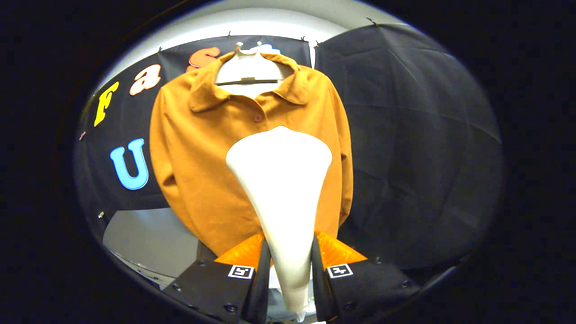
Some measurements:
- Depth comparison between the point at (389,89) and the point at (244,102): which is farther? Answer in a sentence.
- The point at (389,89) lies farther out.
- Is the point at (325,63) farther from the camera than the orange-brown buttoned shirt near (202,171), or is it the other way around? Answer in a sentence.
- The more distant is the point at (325,63).
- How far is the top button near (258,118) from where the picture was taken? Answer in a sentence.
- It's roughly 26 cm from the lens.
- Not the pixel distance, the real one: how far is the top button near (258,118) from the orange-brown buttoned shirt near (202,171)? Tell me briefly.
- roughly 16 cm
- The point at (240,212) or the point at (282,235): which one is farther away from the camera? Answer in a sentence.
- That's the point at (240,212).
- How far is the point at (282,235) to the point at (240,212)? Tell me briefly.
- Approximately 20 cm.
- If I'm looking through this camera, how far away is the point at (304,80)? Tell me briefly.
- Approximately 26 cm.
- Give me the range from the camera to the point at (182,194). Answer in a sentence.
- It's 24 cm away.
